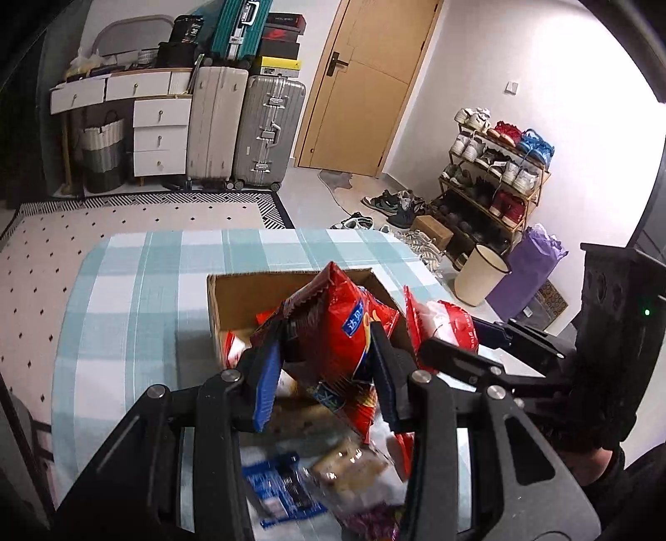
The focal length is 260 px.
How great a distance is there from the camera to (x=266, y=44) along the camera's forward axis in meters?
1.08

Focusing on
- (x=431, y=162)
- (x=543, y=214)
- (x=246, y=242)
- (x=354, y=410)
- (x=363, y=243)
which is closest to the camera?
(x=354, y=410)

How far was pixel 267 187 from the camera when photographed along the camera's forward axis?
1.61m

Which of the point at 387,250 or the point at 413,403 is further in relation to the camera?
the point at 387,250

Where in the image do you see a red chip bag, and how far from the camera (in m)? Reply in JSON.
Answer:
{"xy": [341, 329], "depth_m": 0.095}

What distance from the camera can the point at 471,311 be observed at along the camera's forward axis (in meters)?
1.25

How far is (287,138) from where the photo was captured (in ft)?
4.68

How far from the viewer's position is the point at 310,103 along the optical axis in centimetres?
177.8

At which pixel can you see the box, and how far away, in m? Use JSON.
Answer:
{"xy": [250, 299], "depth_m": 0.277}

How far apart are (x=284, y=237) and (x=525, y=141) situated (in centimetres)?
147.7

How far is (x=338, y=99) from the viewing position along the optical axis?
183.0cm

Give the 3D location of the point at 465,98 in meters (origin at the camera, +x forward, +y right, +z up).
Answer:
(1.565, 1.142, 1.336)

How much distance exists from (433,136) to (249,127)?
5.161ft

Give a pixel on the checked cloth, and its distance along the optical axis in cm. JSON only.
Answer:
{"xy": [137, 291], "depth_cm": 29.9}

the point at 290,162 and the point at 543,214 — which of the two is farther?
the point at 290,162

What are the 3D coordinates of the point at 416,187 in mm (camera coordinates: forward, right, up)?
(2205, 830, 680)

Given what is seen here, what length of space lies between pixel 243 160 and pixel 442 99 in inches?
69.85

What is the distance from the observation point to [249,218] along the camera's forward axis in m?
1.32

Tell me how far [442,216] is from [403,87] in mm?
1360

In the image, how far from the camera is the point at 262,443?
212mm
